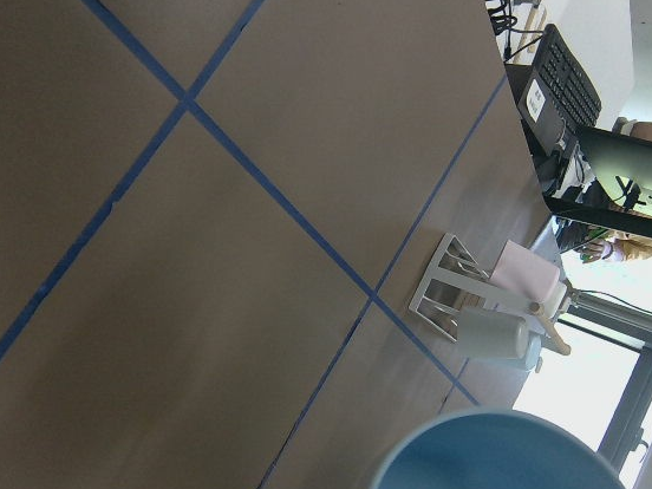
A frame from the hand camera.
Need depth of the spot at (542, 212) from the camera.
44.3 inches
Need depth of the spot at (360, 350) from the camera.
30.2 inches
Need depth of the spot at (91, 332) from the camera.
17.8 inches
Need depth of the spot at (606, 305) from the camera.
53.7 inches
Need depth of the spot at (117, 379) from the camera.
19.0 inches
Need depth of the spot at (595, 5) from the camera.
49.8 inches
